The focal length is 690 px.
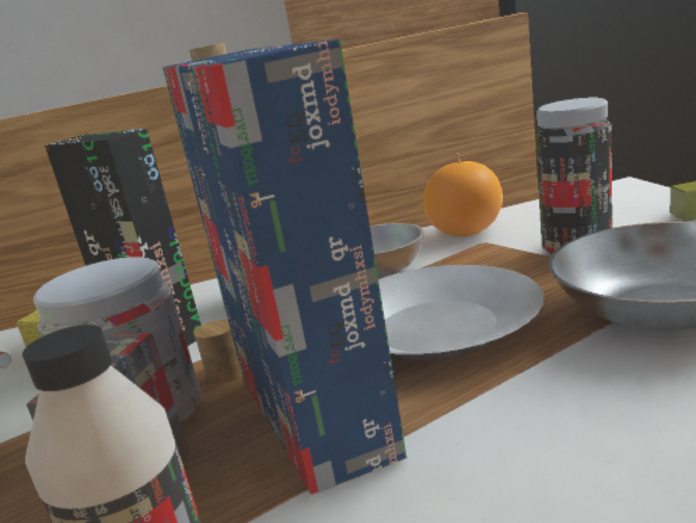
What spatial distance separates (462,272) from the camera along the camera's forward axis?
58.6cm

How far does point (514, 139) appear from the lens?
106.0 centimetres

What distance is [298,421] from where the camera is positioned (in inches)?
13.79

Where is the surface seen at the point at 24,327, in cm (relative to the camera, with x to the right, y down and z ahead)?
(-29.6, 6.0, 61.7)

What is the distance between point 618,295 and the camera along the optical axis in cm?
52.9

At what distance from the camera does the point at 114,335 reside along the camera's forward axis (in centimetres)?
40.0

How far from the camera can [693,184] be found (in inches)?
26.65

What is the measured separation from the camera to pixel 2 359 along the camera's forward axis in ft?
1.99

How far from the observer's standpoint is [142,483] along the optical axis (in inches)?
10.09

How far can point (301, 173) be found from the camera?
0.32 m
